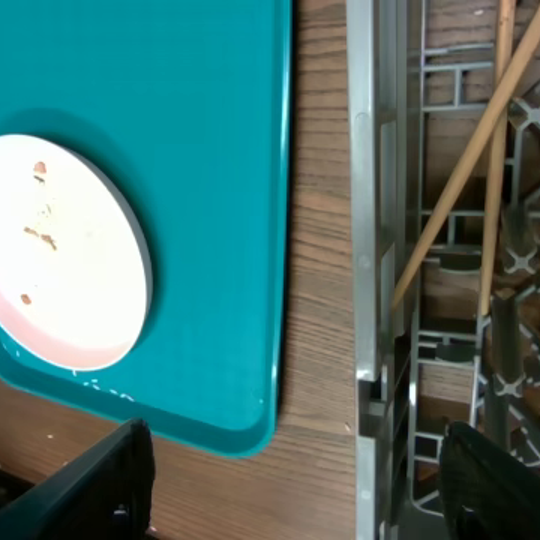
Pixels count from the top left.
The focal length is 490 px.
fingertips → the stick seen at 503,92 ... 165 mm
